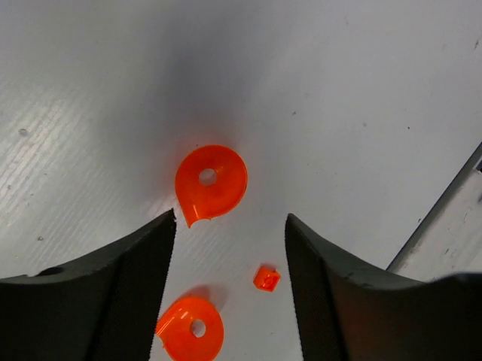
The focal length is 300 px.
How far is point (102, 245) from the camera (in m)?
0.190
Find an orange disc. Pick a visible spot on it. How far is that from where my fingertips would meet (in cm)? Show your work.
Where the fingertips would meet: at (228, 217), depth ≈ 14.9 cm
Orange disc: at (212, 177), depth ≈ 19.8 cm
Ahead = object depth − fingertip depth = 19.8 − 14.9 = 4.9 cm
Right of the fingertips ≈ -1.3 cm
Down from the fingertips ≈ -2.1 cm
Distance = √(ahead² + right² + down²) = √(4.9² + (-1.3)² + (-2.1)²) = 5.5 cm
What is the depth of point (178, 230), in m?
0.207
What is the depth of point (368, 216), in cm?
27.2
